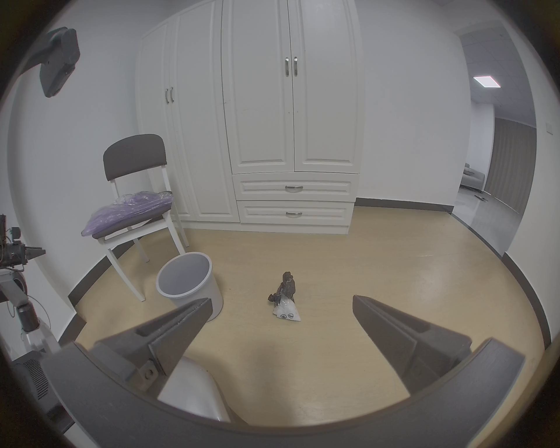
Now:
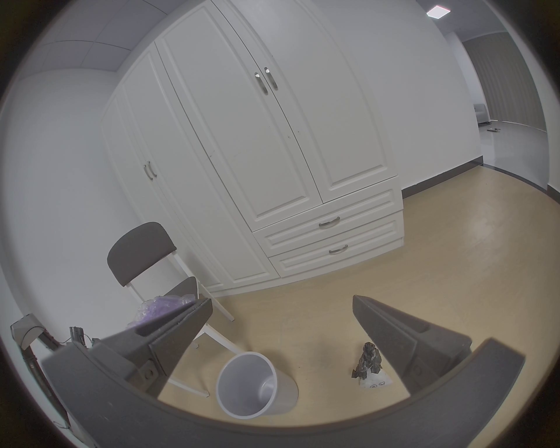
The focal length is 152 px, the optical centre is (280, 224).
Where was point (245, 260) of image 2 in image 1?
[217, 197]
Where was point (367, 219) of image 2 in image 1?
[324, 198]
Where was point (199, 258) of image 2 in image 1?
[178, 184]
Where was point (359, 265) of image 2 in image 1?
[306, 235]
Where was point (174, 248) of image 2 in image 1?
[165, 163]
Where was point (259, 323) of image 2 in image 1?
[209, 252]
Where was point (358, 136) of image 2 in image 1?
[339, 133]
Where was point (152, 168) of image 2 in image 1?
[172, 94]
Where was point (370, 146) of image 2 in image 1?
[346, 143]
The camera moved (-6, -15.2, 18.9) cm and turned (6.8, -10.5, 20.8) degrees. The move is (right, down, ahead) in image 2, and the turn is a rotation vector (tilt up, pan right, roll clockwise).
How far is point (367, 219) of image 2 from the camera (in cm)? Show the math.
Match in image 1: (324, 198)
Lens distortion: too large to triangulate
Depth ≈ 70.3 cm
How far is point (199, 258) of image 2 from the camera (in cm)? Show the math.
Match in image 1: (178, 184)
Lens distortion: too large to triangulate
Depth ≈ 95.6 cm
